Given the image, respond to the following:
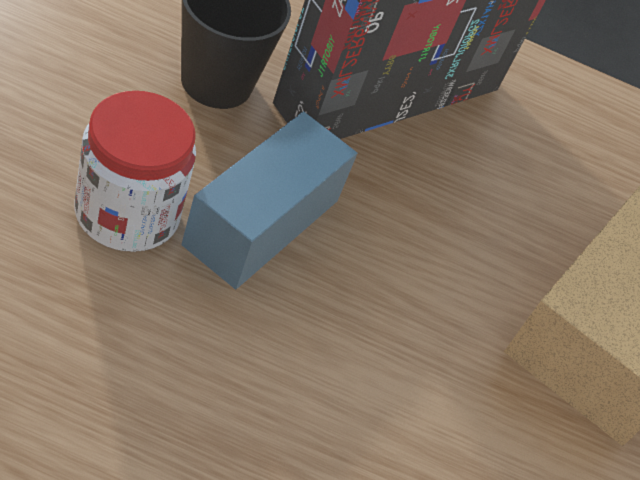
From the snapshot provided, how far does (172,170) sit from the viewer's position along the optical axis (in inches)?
29.45

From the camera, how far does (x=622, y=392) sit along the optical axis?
78.3 cm

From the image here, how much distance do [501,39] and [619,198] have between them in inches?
6.82

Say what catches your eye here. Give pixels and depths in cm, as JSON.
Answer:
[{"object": "cup", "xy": [224, 57], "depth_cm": 85.7}]

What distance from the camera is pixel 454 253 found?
885 mm

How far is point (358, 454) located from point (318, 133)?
0.243 m

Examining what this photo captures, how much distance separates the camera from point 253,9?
0.909 metres

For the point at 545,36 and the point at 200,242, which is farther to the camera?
the point at 545,36

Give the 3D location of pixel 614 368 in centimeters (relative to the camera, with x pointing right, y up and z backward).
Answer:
(20.5, -8.9, -77.5)

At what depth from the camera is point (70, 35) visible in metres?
0.922

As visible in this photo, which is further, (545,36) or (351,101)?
(545,36)

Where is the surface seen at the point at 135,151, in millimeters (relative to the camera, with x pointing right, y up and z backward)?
(-122, 59, -740)

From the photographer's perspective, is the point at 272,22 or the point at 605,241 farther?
the point at 272,22

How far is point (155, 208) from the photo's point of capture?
0.768 metres

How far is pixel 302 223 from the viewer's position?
33.16 inches

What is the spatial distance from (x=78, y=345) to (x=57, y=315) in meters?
0.027

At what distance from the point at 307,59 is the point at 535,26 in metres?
1.354

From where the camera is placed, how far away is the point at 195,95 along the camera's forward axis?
908 millimetres
